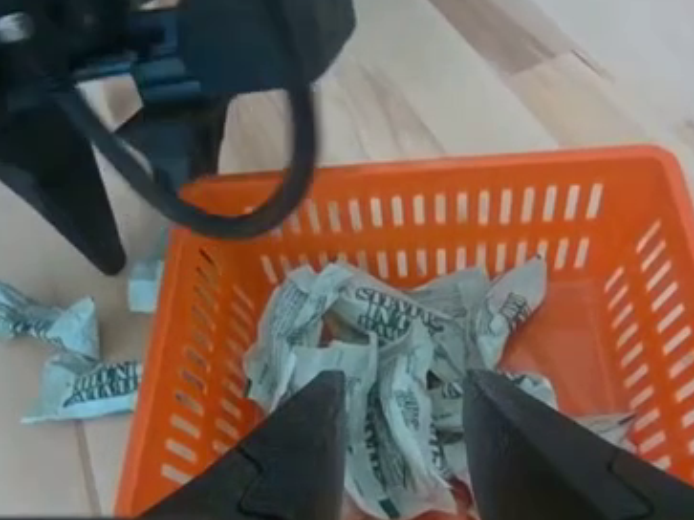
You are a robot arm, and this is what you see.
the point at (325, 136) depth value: 28.9 cm
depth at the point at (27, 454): 22.0 cm
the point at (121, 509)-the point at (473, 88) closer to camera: the point at (121, 509)
